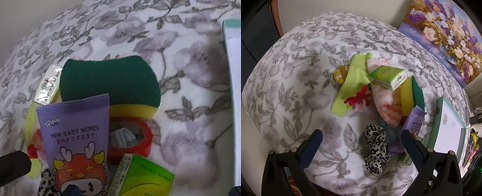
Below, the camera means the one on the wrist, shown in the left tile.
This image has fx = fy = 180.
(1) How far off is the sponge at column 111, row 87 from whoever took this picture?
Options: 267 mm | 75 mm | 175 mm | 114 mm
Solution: 175 mm
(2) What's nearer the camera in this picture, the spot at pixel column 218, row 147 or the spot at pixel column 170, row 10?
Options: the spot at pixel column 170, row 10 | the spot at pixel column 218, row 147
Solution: the spot at pixel column 218, row 147
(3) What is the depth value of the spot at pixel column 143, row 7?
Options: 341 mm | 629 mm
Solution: 341 mm
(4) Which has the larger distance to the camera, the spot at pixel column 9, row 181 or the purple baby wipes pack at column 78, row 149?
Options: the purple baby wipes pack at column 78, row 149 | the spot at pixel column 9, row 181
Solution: the purple baby wipes pack at column 78, row 149
